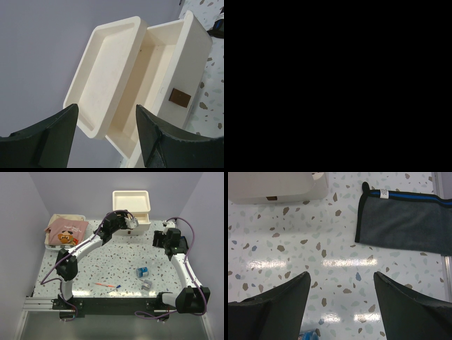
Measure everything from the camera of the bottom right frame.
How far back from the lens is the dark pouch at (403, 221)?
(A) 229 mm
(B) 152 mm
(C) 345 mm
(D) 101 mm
C
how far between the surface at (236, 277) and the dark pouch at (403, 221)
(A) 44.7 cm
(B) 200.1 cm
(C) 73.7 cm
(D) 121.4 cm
A
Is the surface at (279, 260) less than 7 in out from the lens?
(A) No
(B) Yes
A
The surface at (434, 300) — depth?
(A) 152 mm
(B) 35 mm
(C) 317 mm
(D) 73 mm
D
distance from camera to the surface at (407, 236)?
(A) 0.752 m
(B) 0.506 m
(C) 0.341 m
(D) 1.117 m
C
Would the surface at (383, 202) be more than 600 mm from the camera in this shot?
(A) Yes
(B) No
B
